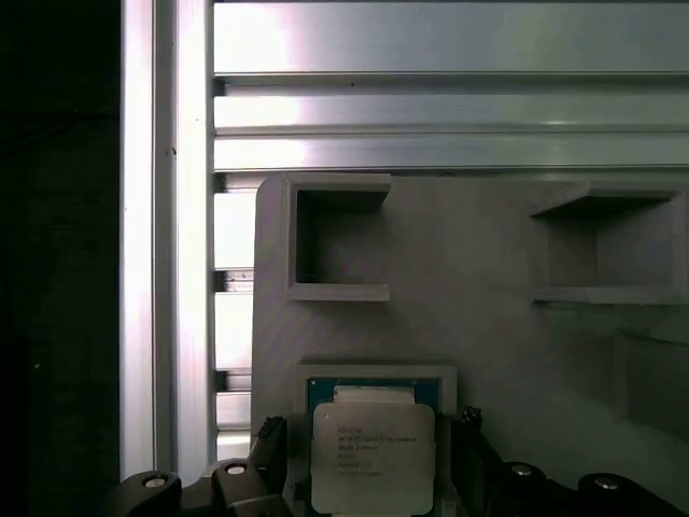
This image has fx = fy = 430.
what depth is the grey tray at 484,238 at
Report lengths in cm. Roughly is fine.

Approximately 17 cm

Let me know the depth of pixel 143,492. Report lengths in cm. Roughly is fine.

Approximately 9 cm

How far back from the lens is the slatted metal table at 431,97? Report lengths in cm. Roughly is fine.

Approximately 18 cm

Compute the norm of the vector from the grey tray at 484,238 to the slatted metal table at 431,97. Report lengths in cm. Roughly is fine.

Approximately 6 cm

